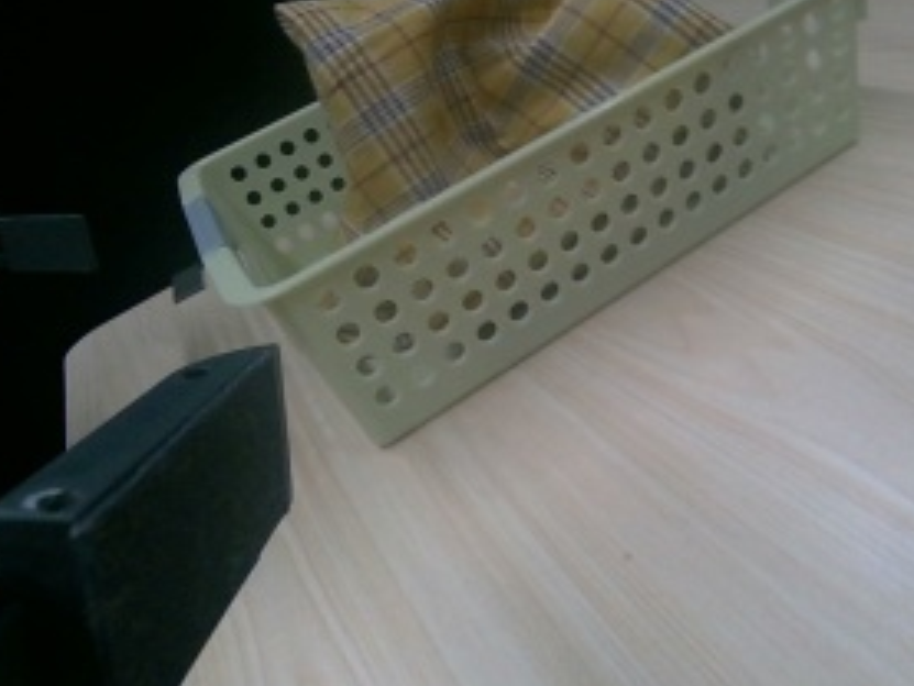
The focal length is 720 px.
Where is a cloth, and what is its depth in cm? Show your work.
Pixel: (463, 61)
Edge pixels: (326, 116), (684, 0)
Apparent size = sqrt((684 - 326)^2 + (116 - 0)^2) = 376 px
Real size: about 14.5 cm
Depth = focal length * real size / apparent size = 720 * 14.5 / 376 = 27.8 cm
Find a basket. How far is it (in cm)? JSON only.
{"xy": [420, 305], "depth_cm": 25.8}
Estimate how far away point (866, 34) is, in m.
0.440
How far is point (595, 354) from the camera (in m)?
0.284
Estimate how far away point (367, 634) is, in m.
0.215
